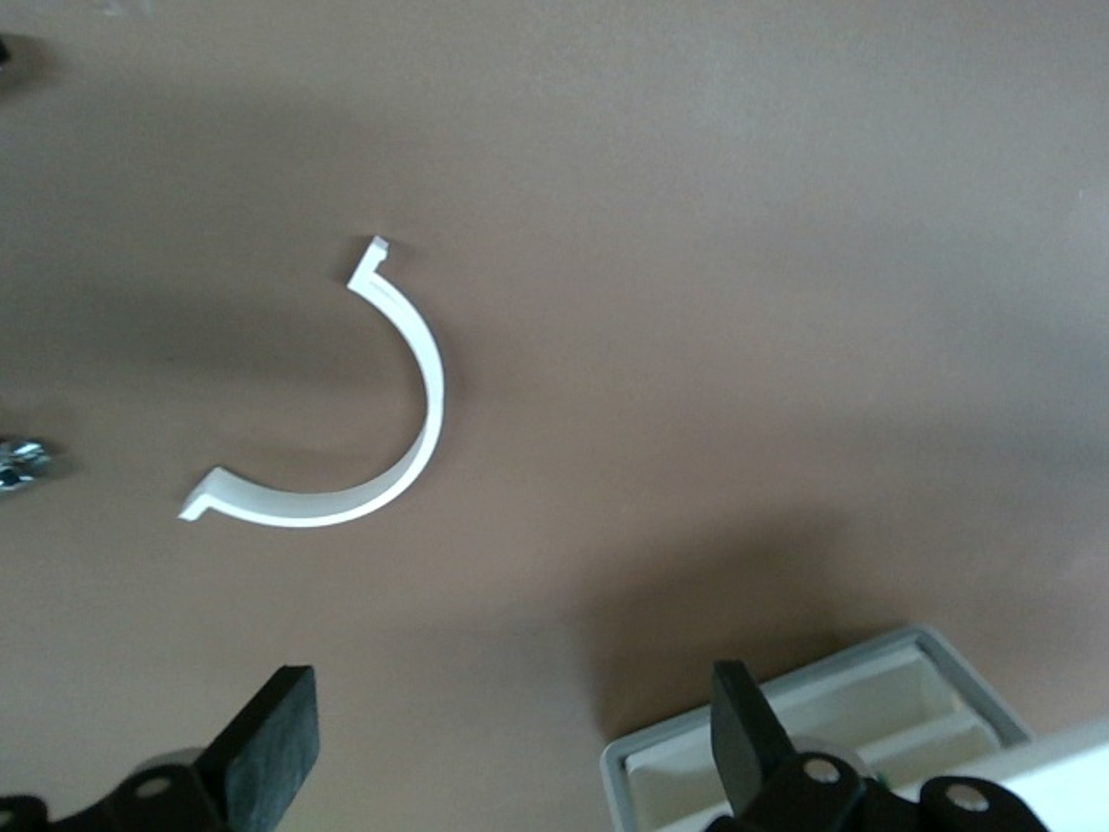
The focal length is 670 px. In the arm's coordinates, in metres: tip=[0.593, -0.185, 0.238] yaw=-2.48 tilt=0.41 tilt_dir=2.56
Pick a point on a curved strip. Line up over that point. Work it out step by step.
Curved strip: at (226, 493)
Where the gripper would land: (479, 340)
Error right in the picture ≈ -0.152 m
Error up in the picture ≈ -0.076 m
Picture right, in the arm's axes = (cos(yaw), sin(yaw)) = (cos(-2.48), sin(-2.48)) = (-0.789, -0.614)
Picture up, in the arm's axes = (-sin(yaw), cos(yaw)) = (0.614, -0.789)
Move = error right × picture right + error up × picture up = -0.152 × (-0.789, -0.614) + (-0.076) × (0.614, -0.789) = (0.073, 0.153) m
Target = tip + move = (0.593, -0.185) + (0.073, 0.153) = (0.666, -0.032) m
Distance to move = √(0.073² + 0.153²) = 0.170 m
Lined up before moving (within 0.02 m)? 0.170 ≥ 0.02, so no
